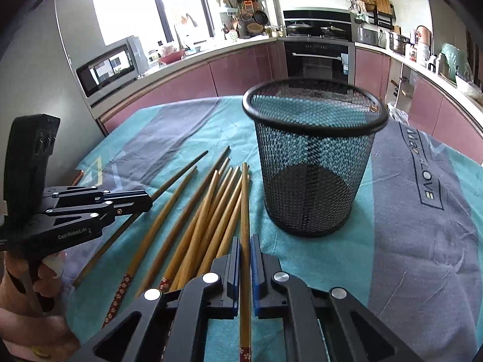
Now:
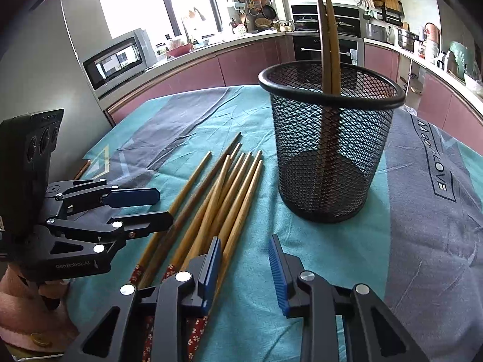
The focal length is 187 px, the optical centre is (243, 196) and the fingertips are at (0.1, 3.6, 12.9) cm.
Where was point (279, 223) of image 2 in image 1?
[265, 238]
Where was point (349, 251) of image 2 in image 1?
[333, 264]
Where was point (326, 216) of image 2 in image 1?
[310, 231]
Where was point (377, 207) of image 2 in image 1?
[361, 220]
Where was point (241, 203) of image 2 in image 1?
[228, 218]
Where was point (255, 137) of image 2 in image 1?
[242, 150]
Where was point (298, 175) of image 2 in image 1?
[282, 193]
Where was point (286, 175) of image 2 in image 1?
[270, 192]
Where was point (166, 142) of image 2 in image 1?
[157, 155]
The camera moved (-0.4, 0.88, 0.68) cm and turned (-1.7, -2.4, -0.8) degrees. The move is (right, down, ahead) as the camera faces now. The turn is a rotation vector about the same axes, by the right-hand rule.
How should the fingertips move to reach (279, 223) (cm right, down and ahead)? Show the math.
Match in image 1: (265, 238)
Lens distortion: small
With the camera's turn undone = (265, 238) rotated by (1.7, 2.4, 0.8) degrees = (272, 233)
Disparity in y = 233 − 223 = 10 px
Pixels from centre = 233 − 196 = 37 px
Depth = (focal length × move down − pixels from centre × move ahead) ÷ disparity = (187 × 0.88 − 37 × 0.68) ÷ 10 = (164.56 − 25.16) ÷ 10 = 139.4 ÷ 10 = 13.9 cm
Right of the camera = (x − centre x) × depth ÷ focal length = (279 − 243) × 13.9 ÷ 187 = 2.7 cm
Down from the camera = (y − centre y) × depth ÷ focal length = (223 − 196) × 13.9 ÷ 187 = 2.0 cm
From the fingertips = (right, down, depth) − fingertips = (2.7, 2.0, 13.9) − (0.1, 3.6, 12.9) = (2.6, -1.6, 1.0) cm
Would the fingertips close on that exact spot? maybe
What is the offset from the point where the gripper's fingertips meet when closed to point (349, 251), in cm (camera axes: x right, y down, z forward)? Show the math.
Match in image 1: (333, 264)
Lens distortion: too large to triangulate
Depth by eye ≈ 11.3 cm
Right of the camera ≈ 7.5 cm
Down from the camera ≈ 3.9 cm
From the fingertips = (right, down, depth) − fingertips = (7.5, 3.9, 11.3) − (0.1, 3.6, 12.9) = (7.4, 0.3, -1.6) cm
Would the fingertips close on that exact spot? no
